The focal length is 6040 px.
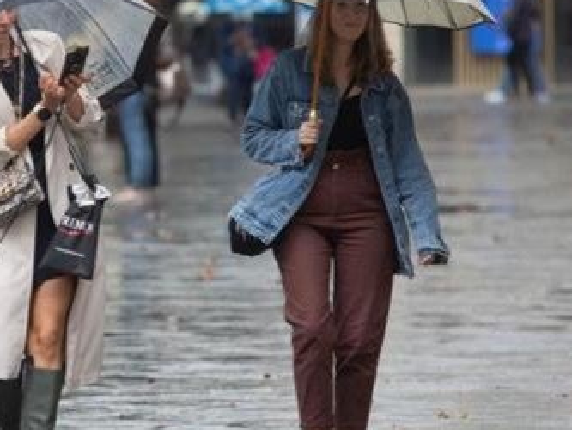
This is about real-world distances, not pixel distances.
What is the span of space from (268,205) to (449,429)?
10.8ft

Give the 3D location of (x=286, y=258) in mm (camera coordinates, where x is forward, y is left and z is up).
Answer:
(18690, 0, -136)

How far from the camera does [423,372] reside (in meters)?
25.1

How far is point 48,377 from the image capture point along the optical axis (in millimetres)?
17978

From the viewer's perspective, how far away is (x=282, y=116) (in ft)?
61.5

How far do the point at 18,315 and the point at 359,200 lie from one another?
1.24m

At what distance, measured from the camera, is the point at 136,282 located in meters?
33.6

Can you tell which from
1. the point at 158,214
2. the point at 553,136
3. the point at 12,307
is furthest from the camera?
the point at 553,136

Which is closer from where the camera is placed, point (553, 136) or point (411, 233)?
point (411, 233)

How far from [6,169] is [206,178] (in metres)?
35.3

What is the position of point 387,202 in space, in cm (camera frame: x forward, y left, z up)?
(1855, -31, 4)

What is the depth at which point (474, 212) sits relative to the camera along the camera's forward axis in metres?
43.6

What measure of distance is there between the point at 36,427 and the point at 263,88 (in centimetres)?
157

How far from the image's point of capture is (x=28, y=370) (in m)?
18.1

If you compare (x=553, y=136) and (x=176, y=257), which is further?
(x=553, y=136)

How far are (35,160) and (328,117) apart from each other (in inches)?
39.7

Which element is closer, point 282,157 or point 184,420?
point 282,157

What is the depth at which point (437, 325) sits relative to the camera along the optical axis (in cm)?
2886

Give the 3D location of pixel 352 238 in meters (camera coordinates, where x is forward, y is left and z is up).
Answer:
(18.63, -0.21, -0.07)

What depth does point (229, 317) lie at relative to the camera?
29767 mm

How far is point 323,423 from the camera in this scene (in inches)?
737

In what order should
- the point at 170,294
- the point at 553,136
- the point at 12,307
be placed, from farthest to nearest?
the point at 553,136
the point at 170,294
the point at 12,307

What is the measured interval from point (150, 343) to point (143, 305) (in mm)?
3627
